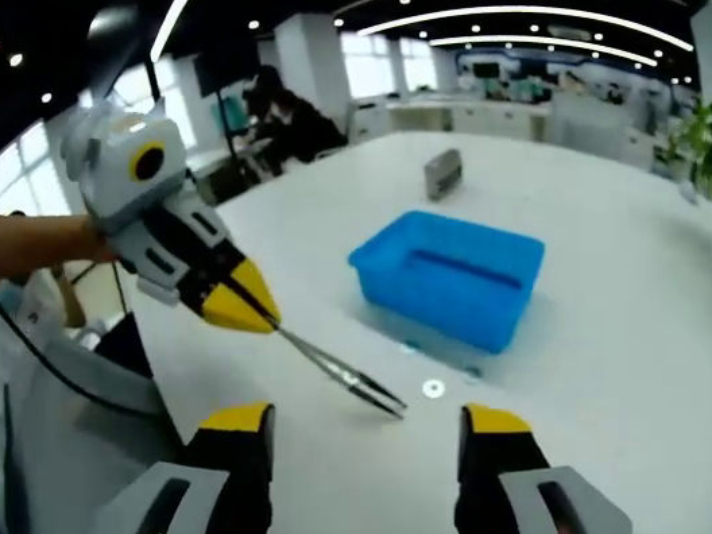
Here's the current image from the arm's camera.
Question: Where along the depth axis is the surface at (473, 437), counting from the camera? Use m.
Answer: ~0.076 m

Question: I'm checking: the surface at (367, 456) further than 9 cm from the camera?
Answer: Yes

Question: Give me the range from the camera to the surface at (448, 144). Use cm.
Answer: ~83.9 cm

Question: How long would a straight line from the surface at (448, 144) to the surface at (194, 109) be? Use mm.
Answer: ~3560 mm

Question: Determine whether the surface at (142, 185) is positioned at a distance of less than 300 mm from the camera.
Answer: Yes

